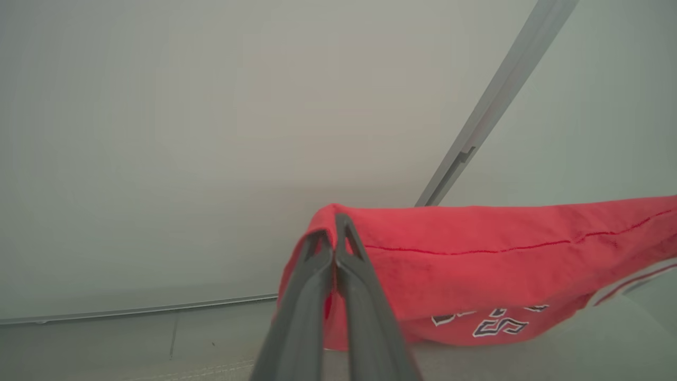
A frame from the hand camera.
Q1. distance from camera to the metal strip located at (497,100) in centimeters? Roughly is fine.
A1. 37 centimetres

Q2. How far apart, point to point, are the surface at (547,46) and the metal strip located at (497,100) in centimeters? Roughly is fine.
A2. 9 centimetres

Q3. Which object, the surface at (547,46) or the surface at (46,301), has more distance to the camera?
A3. the surface at (46,301)

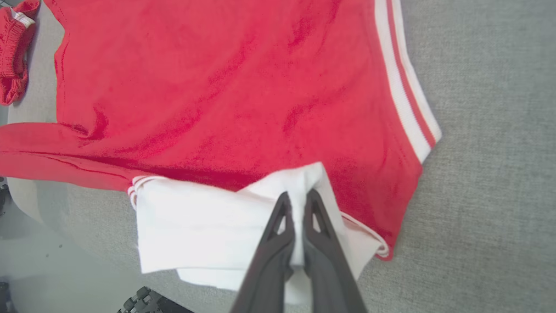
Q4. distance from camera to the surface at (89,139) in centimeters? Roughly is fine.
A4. 26 centimetres

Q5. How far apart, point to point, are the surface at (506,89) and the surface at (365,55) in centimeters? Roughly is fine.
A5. 7 centimetres

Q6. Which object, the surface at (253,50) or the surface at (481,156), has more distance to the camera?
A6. the surface at (253,50)

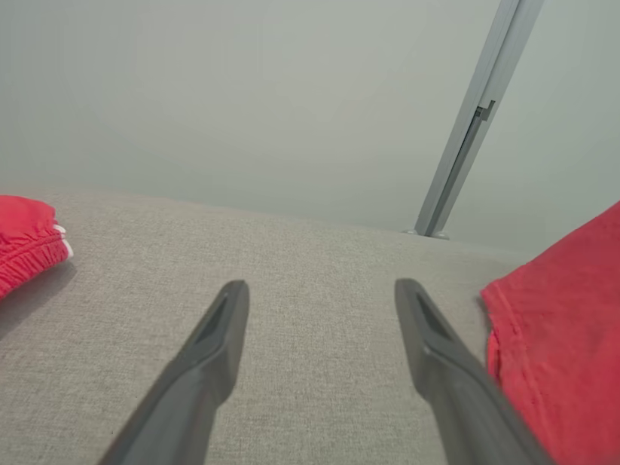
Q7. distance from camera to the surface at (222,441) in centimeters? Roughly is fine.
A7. 17 centimetres

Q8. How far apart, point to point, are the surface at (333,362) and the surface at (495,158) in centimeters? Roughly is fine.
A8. 61 centimetres

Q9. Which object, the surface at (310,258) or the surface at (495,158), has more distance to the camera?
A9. the surface at (495,158)

